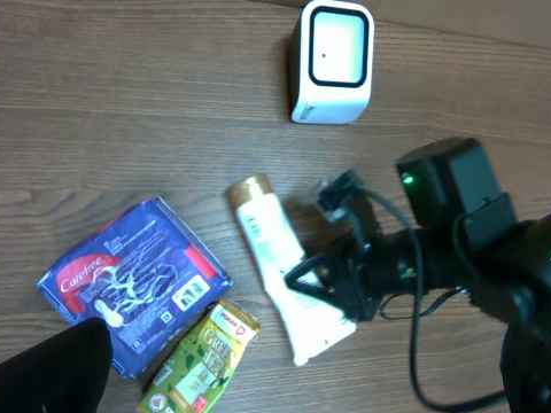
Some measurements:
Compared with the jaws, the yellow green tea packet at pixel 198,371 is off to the left.
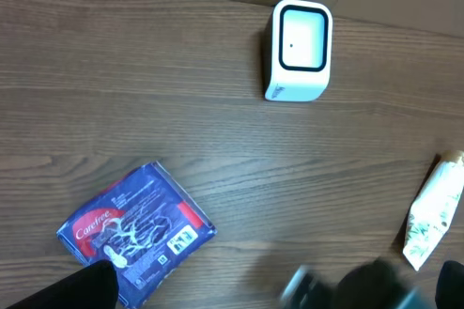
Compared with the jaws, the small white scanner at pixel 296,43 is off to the right.
